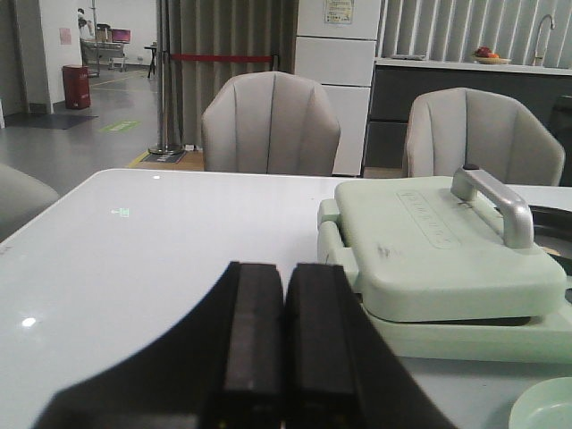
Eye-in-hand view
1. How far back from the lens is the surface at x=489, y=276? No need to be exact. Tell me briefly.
Looks like 14 inches.
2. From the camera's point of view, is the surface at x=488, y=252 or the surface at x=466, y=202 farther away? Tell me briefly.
That would be the surface at x=466, y=202.
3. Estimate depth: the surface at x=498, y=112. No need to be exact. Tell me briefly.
Roughly 55 inches.
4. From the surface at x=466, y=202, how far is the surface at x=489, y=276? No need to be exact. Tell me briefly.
Somewhere around 6 inches.
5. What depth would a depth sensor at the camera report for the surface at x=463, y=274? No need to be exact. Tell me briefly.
It's about 14 inches away.
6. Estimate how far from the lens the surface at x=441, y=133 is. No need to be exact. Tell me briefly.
The surface at x=441, y=133 sits about 54 inches away.
